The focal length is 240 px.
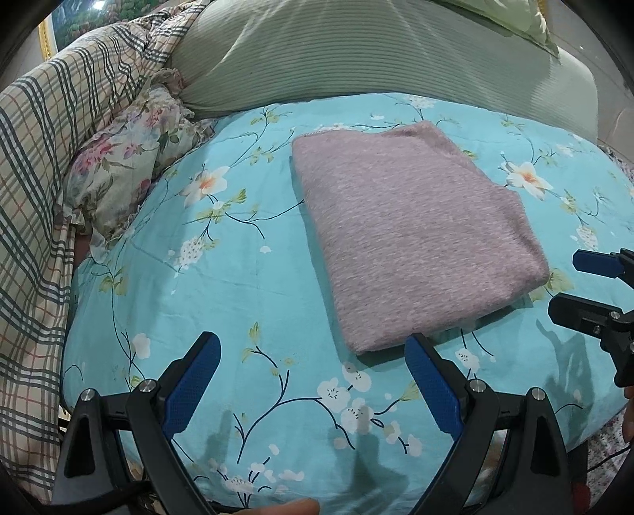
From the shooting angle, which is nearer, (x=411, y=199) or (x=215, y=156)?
(x=411, y=199)

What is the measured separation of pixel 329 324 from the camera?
209 mm

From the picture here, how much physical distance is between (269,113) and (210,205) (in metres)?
0.29

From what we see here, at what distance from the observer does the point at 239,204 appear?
13.09 inches

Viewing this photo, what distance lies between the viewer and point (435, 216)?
212mm

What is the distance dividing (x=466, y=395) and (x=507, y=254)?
19.0 centimetres

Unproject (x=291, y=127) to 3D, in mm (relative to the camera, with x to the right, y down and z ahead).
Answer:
(-40, -273, 425)

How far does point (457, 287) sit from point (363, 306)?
0.08m

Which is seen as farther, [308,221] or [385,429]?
[308,221]

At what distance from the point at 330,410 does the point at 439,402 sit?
113mm

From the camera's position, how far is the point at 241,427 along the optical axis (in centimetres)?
16.1

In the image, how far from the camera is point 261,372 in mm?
191

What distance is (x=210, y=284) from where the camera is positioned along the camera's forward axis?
257 millimetres

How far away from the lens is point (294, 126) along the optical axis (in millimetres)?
425

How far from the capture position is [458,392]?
6.5 centimetres

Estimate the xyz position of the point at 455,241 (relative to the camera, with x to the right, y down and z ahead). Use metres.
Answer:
(0.133, -0.023, 0.199)

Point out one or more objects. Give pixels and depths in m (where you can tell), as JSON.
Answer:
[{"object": "floral ruffled cushion", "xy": [130, 158], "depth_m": 0.351}, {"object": "plaid quilt", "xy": [43, 158]}, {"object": "turquoise floral bedspread", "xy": [222, 285], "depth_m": 0.253}, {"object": "green ribbed pillow", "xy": [356, 51]}, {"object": "mauve fuzzy knit garment", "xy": [411, 233], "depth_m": 0.204}]

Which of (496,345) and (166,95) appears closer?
(496,345)
